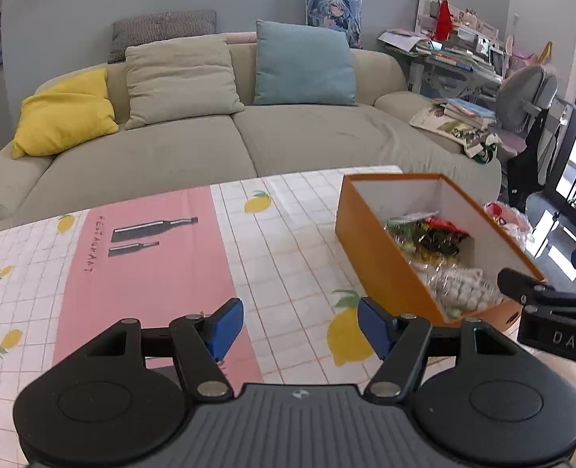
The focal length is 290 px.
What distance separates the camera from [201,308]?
0.39 metres

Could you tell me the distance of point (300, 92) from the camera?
43.58 inches

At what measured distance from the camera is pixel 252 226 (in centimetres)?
52.9

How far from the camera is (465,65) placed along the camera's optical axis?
0.98 metres

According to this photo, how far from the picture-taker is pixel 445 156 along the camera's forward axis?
0.91 meters

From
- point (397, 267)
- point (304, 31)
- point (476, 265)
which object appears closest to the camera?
point (397, 267)

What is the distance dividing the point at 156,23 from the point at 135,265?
1.15 metres

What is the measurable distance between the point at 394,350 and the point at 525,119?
153.3cm

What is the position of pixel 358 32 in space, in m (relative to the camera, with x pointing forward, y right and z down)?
(1.253, 0.357, -1.062)

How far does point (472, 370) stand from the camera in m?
0.06

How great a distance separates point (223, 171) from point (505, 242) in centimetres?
62.0

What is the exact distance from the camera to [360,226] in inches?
16.37

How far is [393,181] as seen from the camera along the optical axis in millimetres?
485

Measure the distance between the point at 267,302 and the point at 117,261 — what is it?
0.27 m

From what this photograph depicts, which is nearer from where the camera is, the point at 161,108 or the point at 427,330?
the point at 427,330

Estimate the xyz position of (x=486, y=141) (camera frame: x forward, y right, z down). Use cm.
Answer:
(92.9, 77.8, -36.7)

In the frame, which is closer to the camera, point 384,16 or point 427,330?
point 427,330

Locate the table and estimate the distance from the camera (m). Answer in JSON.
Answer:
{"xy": [282, 222], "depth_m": 0.541}
